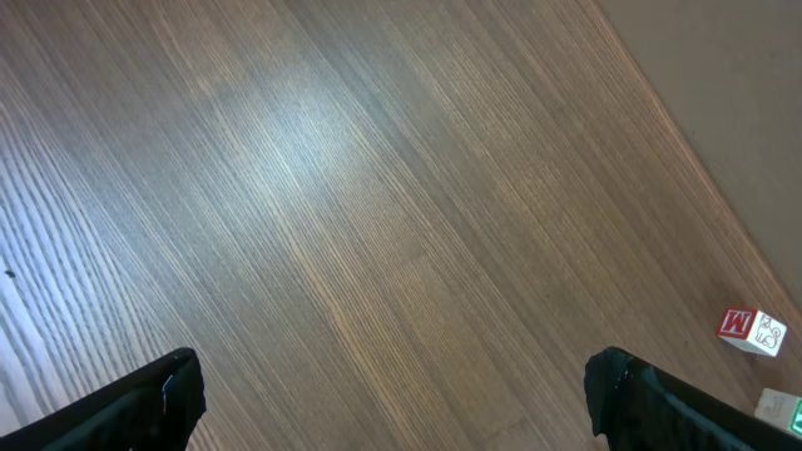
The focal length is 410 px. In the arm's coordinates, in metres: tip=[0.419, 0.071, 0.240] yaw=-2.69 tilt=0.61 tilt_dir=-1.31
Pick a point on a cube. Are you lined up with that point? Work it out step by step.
Cube: at (749, 330)
Going straight down, the gripper lands at: (362, 309)
Offset right in the image ≈ 0.333 m
Offset up in the image ≈ -0.016 m
Image right, in the arm's axes = (cos(yaw), sin(yaw)) = (cos(-2.69), sin(-2.69)) = (-0.900, -0.436)
Image up, in the arm's axes = (-sin(yaw), cos(yaw)) = (0.436, -0.900)
Move = offset right · image right + offset up · image up = 0.333 · (-0.900, -0.436) + (-0.016) · (0.436, -0.900) = (-0.307, -0.131) m
Goal = tip + move = (0.419, 0.071) + (-0.307, -0.131) = (0.112, -0.060) m
Distance to move = √((-0.307)² + (-0.131)²) = 0.334 m
Lined up (within 0.02 m)? 0.334 ≥ 0.02, so no
